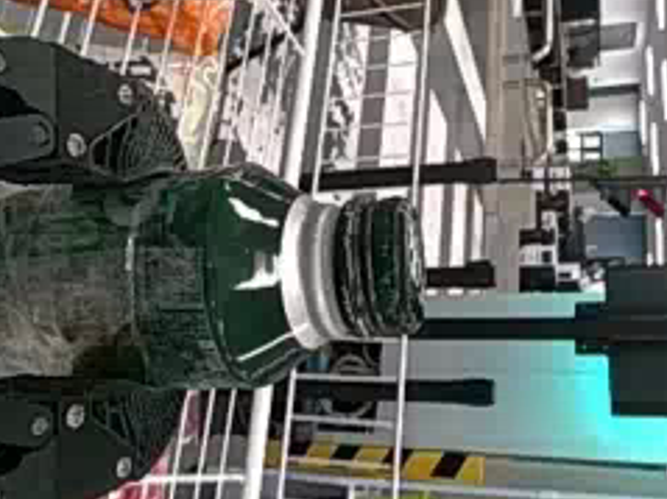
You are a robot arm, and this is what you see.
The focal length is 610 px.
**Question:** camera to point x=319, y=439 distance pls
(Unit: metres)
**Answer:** around 2.12 metres

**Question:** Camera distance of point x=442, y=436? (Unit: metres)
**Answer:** around 1.99 metres

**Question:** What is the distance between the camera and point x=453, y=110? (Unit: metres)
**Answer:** around 5.31 metres

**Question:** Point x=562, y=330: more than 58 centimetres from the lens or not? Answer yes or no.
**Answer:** yes

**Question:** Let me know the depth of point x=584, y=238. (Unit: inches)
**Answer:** around 343 inches

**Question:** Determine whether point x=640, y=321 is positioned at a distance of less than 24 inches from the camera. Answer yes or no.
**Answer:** no

